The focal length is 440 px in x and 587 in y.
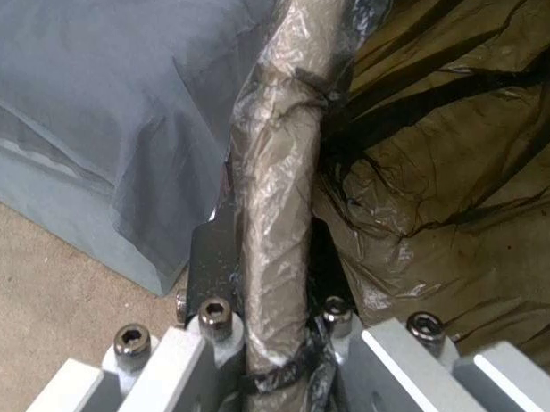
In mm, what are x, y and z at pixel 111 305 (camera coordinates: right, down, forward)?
(-236, 108, 602)

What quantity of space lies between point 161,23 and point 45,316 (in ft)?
1.204

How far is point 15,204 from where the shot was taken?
696mm

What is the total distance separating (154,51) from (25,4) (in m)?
0.245

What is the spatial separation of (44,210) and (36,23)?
229mm

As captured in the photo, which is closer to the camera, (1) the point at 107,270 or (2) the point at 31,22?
(2) the point at 31,22

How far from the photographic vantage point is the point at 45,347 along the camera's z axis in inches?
22.49

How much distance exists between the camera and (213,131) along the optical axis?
0.496m

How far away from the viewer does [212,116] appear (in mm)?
494

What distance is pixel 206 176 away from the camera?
1.613 ft

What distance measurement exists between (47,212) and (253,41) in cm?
37.2

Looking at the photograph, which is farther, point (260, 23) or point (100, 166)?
point (260, 23)

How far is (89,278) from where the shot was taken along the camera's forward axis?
63.4cm

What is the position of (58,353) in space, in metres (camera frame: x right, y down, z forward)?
(-0.297, 0.153, 0.567)

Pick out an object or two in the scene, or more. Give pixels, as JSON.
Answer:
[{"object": "thin dark liner bag", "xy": [504, 146]}]

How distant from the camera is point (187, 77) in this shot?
17.97 inches

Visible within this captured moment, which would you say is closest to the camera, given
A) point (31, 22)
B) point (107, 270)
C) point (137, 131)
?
point (137, 131)

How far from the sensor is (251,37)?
56.1 centimetres
